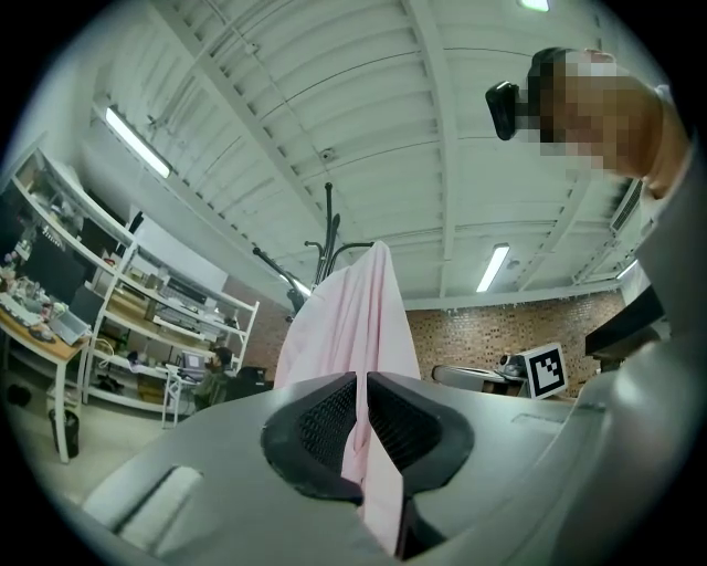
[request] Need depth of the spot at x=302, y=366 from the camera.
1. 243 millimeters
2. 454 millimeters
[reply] 1. 243 millimeters
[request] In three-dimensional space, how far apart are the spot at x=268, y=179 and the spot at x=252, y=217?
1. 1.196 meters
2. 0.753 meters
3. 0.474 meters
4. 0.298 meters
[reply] 2. 0.753 meters
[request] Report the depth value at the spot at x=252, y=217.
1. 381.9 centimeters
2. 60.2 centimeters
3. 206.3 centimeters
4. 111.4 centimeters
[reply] 3. 206.3 centimeters
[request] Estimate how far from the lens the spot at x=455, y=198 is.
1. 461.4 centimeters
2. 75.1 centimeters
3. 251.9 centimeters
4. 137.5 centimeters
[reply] 4. 137.5 centimeters
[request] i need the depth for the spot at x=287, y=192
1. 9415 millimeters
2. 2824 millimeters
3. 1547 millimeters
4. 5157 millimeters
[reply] 3. 1547 millimeters
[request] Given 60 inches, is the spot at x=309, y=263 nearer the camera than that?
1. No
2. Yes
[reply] 1. No
